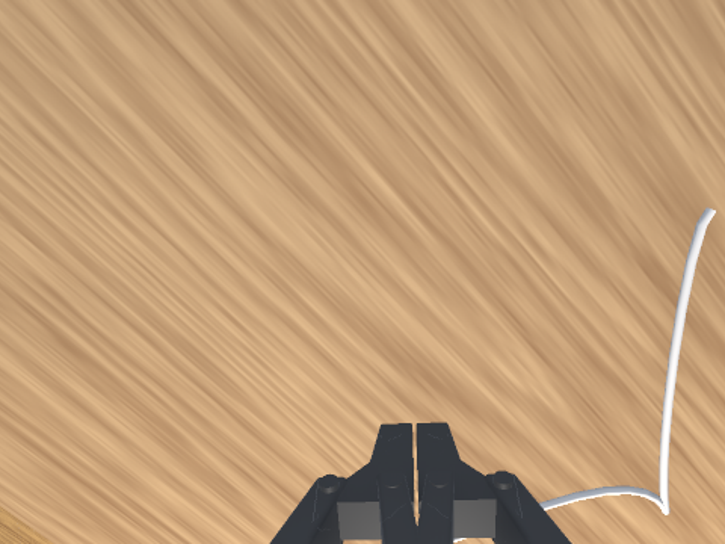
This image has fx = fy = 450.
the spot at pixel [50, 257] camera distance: 256 millimeters
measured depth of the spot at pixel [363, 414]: 267 millimeters
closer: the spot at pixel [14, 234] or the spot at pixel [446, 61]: The spot at pixel [446, 61]
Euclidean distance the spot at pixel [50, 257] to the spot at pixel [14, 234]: 20 millimeters
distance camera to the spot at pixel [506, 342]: 244 millimeters
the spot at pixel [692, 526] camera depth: 269 millimeters
